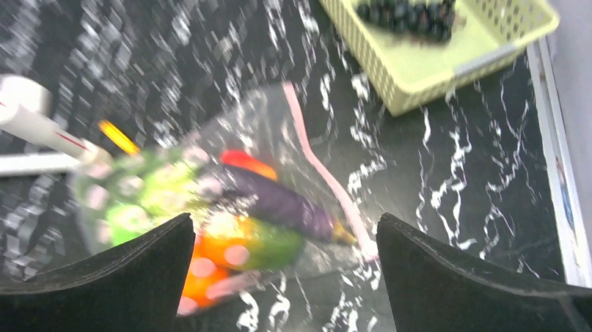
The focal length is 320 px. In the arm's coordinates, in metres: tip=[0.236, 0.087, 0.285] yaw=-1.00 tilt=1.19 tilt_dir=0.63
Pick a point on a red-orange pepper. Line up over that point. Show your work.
Red-orange pepper: at (235, 157)
Where the gripper would land: (314, 258)
Offset right in the image: about -0.091 m
Offset up in the image: about 0.119 m
Image right, in the arm's axes = (cos(yaw), sin(yaw)) = (cos(-1.00), sin(-1.00)) = (0.540, -0.841)
Image up, in the arm's axes = (-sin(yaw), cos(yaw)) = (0.841, 0.540)
Move = offset right * image right + offset up * image up = -0.091 * (0.540, -0.841) + 0.119 * (0.841, 0.540) = (0.051, 0.141) m
Goal = tip + move = (0.236, 0.087) + (0.051, 0.141) = (0.287, 0.228) m
Length of the move = sqrt(0.051^2 + 0.141^2) = 0.150 m
Lined up to begin with (within 0.02 m)? 0.150 >= 0.02, so no
